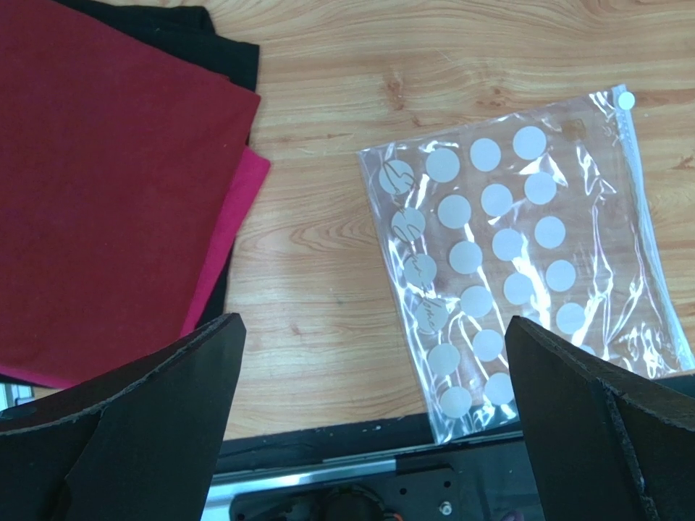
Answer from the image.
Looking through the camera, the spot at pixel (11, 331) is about 35.3 cm away.
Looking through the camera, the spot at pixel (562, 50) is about 41.3 cm away.
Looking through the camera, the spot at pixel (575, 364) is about 9.9 cm away.
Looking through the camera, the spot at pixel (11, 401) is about 40.7 cm away.
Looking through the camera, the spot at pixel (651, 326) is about 42.8 cm away.
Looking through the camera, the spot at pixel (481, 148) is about 41.2 cm away.
